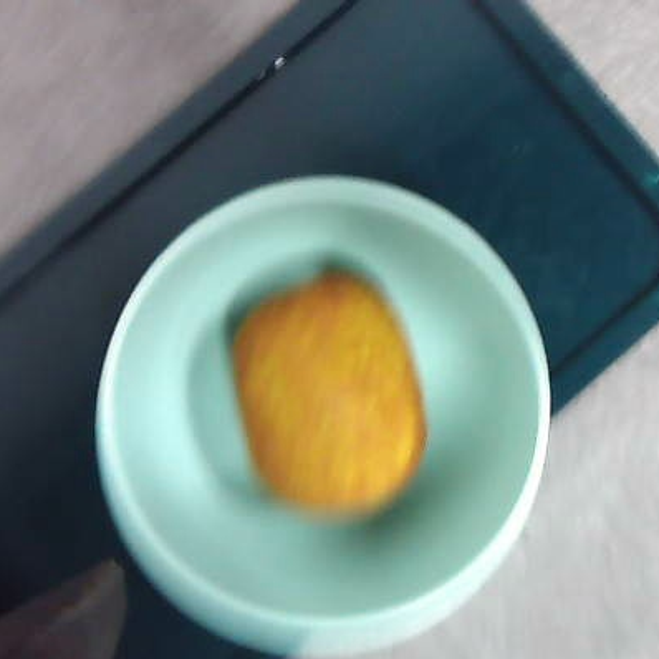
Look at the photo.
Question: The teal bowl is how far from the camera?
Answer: around 21.1 centimeters

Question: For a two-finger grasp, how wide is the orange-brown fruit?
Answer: around 5.3 centimeters

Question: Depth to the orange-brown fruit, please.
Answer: around 21.5 centimeters

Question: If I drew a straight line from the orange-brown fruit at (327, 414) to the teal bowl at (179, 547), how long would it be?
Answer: around 5.5 centimeters

